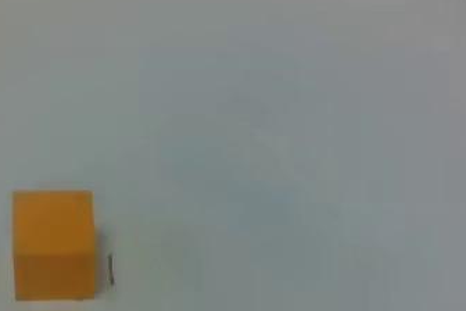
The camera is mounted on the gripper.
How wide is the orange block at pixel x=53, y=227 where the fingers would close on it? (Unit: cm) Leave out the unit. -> 3.8
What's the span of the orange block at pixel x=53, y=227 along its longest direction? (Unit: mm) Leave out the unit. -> 53
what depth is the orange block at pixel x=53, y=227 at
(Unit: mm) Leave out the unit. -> 400
